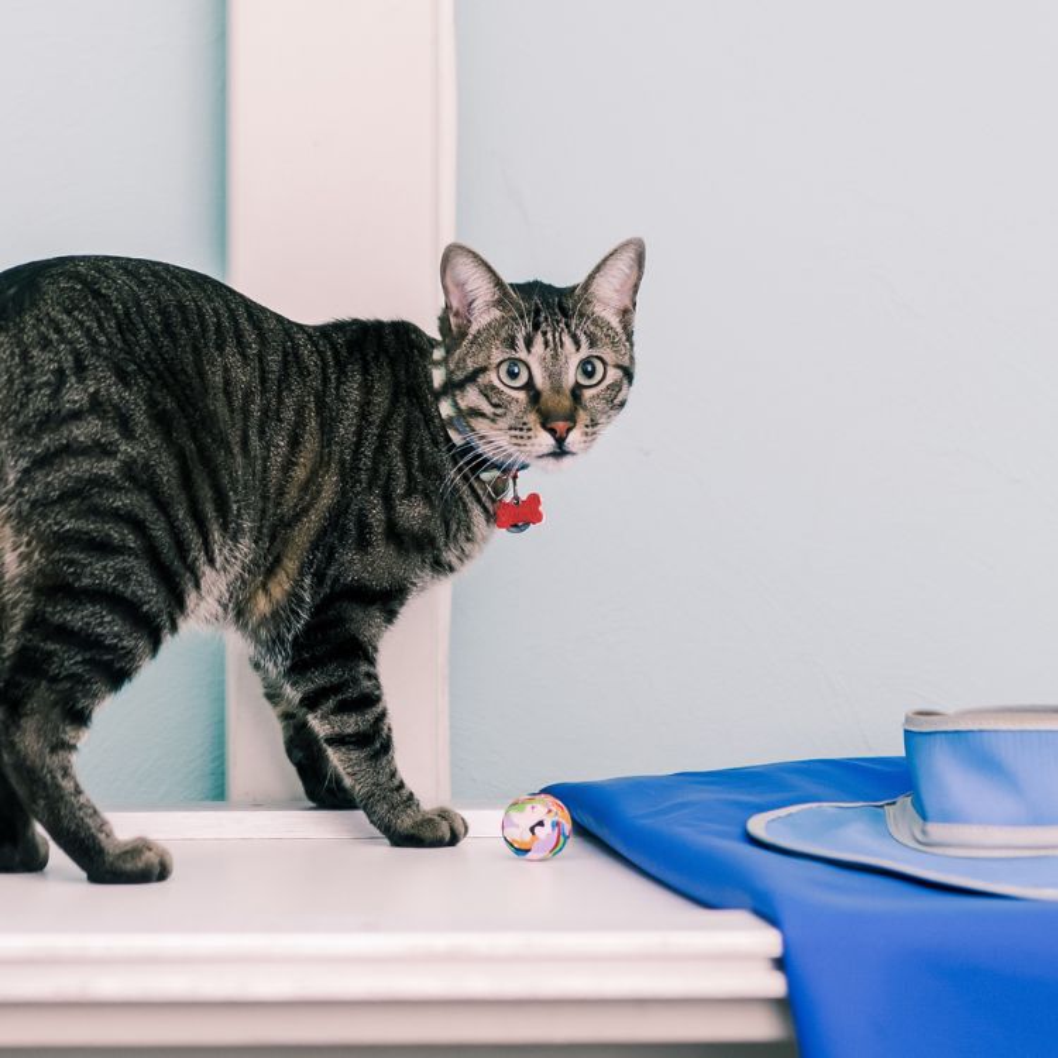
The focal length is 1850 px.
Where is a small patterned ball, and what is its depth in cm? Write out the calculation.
Pixel: (536, 827)
Edges: (504, 831), (572, 821)
Apparent size = sqrt((572 - 504)^2 + (831 - 821)^2) = 69 px
Physical size: about 4.0 cm
Depth = focal length * physical size / apparent size = 1850 * 4.0 / 69 = 107.2 cm
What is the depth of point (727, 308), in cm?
138.0
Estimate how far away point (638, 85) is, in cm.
138.0
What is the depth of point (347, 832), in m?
1.182
